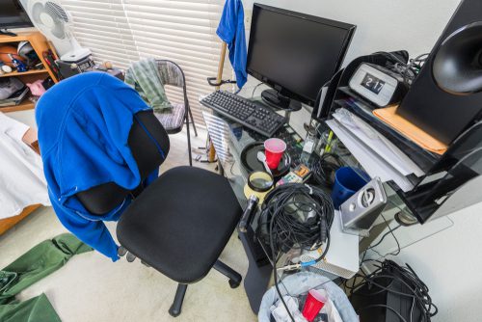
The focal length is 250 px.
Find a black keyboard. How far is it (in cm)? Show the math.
Pixel: (245, 112)
Endpoints: (206, 96), (281, 126)
Apparent size = sqrt((281 - 206)^2 + (126 - 96)^2) = 81 px
Actual size ≈ 40.7 cm
Depth = focal length * actual size / apparent size = 250 * 40.7 / 81 = 125.6 cm
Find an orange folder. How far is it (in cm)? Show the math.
Pixel: (410, 130)
Endpoints: (376, 109), (444, 151)
Apparent size = sqrt((444 - 376)^2 + (151 - 109)^2) = 80 px
Actual size ≈ 22.5 cm
Depth = focal length * actual size / apparent size = 250 * 22.5 / 80 = 70.3 cm
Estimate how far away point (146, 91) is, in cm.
177.6
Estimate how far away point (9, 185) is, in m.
1.370
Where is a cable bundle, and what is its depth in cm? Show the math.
Pixel: (296, 217)
Endpoints: (258, 230), (332, 203)
Apparent size = sqrt((332 - 258)^2 + (230 - 203)^2) = 79 px
Actual size ≈ 23.5 cm
Depth = focal length * actual size / apparent size = 250 * 23.5 / 79 = 74.4 cm
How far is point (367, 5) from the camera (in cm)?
101.0
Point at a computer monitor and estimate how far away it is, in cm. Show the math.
Pixel: (295, 54)
Endpoints: (248, 70), (354, 32)
Apparent size = sqrt((354 - 248)^2 + (70 - 32)^2) = 113 px
Actual size ≈ 51.8 cm
Depth = focal length * actual size / apparent size = 250 * 51.8 / 113 = 114.6 cm
